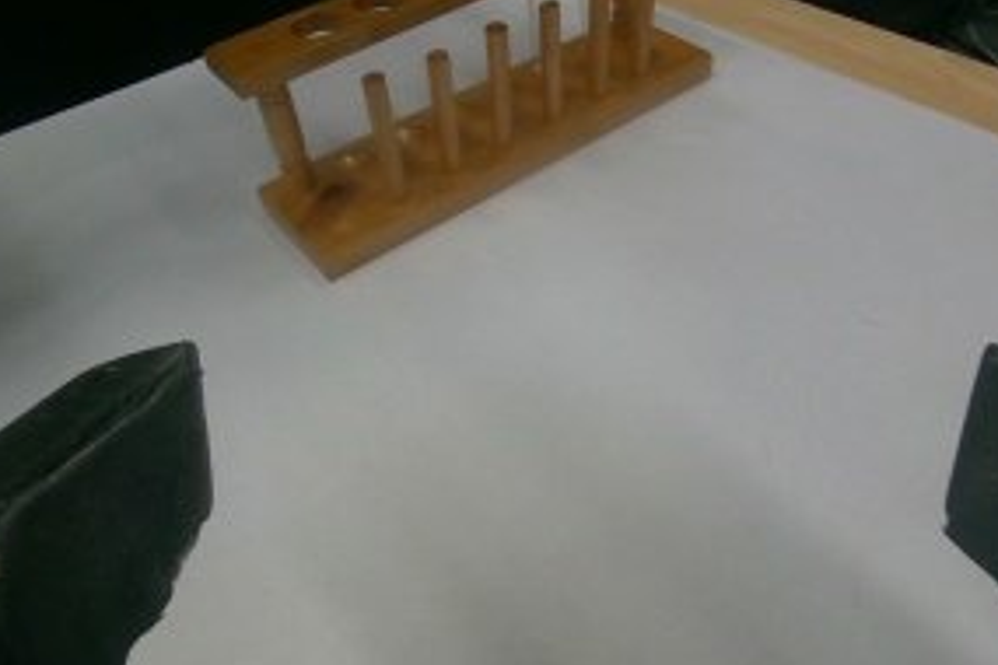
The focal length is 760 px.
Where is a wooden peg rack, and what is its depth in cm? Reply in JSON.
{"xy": [355, 197], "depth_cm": 34.6}
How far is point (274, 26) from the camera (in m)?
0.315
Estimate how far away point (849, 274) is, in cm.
30.6
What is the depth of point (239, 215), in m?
0.371
